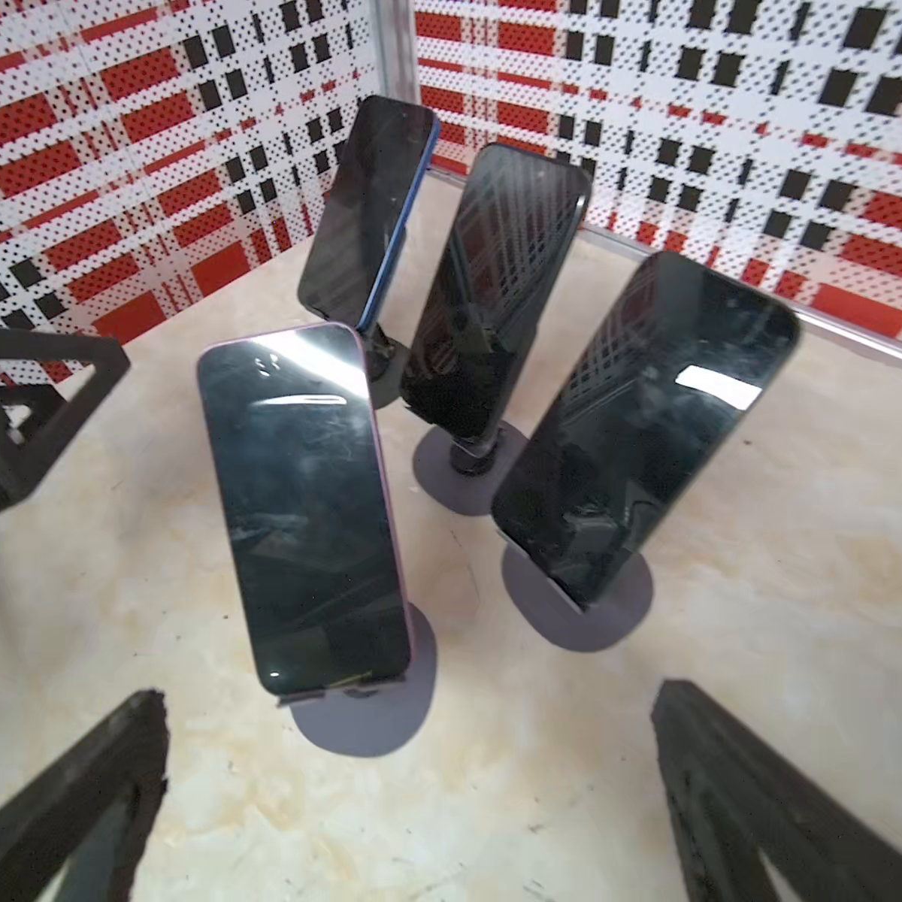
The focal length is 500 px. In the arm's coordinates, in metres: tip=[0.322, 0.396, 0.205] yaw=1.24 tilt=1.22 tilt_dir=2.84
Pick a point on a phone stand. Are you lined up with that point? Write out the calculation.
Phone stand: at (354, 721)
Spot straight below the gripper: (447, 852)
Offset right in the picture ≈ -0.047 m
Offset up in the picture ≈ 0.054 m
Picture right, in the arm's axes = (cos(yaw), sin(yaw)) = (cos(1.24), sin(1.24)) = (0.325, 0.946)
Picture up, in the arm's axes = (-sin(yaw), cos(yaw)) = (-0.946, 0.325)
Move = offset right × picture right + offset up × picture up = -0.047 × (0.325, 0.946) + 0.054 × (-0.946, 0.325) = (-0.066, -0.027) m
New position = tip + move = (0.322, 0.396) + (-0.066, -0.027) = (0.256, 0.369) m
Distance to move = √((-0.066)² + (-0.027)²) = 0.071 m
Lined up (within 0.02 m)? 0.071 ≥ 0.02, so no
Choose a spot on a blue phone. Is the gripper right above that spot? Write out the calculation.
Blue phone: at (389, 145)
Spot straight below the gripper: (447, 852)
Offset right in the picture ≈ -0.012 m
Offset up in the picture ≈ 0.349 m
Picture right, in the arm's axes = (cos(yaw), sin(yaw)) = (cos(1.24), sin(1.24)) = (0.325, 0.946)
Picture up, in the arm's axes = (-sin(yaw), cos(yaw)) = (-0.946, 0.325)
Move = offset right × picture right + offset up × picture up = -0.012 × (0.325, 0.946) + 0.349 × (-0.946, 0.325) = (-0.334, 0.102) m
New position = tip + move = (0.322, 0.396) + (-0.334, 0.102) = (-0.012, 0.498) m
Distance to move = √((-0.334)² + 0.102²) = 0.349 m
Lined up (within 0.02 m)? 0.349 ≥ 0.02, so no
